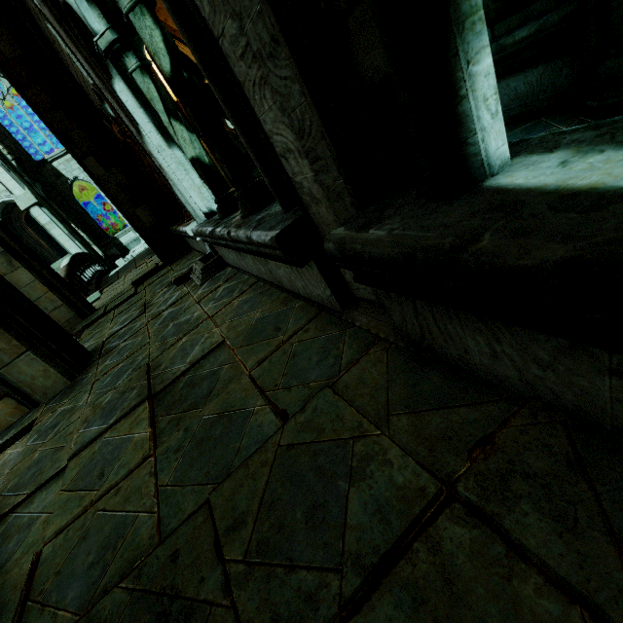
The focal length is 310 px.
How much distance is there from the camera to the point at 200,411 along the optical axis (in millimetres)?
2270

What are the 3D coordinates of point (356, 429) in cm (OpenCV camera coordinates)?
(20, 52, 138)

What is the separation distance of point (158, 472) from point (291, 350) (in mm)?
1109

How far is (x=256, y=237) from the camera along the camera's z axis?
2.08 meters

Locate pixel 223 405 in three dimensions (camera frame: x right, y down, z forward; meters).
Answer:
(-0.59, 0.63, 2.10)

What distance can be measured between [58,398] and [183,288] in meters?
2.28

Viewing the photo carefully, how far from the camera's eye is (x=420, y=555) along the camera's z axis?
0.95m

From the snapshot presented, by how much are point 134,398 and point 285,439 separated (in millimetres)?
2000

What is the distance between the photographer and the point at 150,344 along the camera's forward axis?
3.93m

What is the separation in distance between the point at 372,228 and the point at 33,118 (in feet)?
117

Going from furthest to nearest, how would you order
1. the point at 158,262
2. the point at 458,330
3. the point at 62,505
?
1. the point at 158,262
2. the point at 62,505
3. the point at 458,330

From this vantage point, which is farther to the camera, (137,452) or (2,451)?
(2,451)

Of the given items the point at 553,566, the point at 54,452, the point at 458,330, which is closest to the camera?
the point at 553,566

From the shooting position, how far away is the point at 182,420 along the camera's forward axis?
2.29 meters

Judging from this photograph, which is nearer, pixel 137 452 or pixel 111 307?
pixel 137 452

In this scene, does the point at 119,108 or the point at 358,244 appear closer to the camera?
the point at 358,244

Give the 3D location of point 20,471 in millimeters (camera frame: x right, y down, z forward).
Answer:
(-2716, 1497, 2912)

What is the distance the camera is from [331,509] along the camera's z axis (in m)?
1.16

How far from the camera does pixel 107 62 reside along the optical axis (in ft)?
11.6

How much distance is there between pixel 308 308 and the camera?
102 inches

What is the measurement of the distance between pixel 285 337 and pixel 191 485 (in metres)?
1.13

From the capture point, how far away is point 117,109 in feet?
14.4

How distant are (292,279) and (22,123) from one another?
34.6 metres
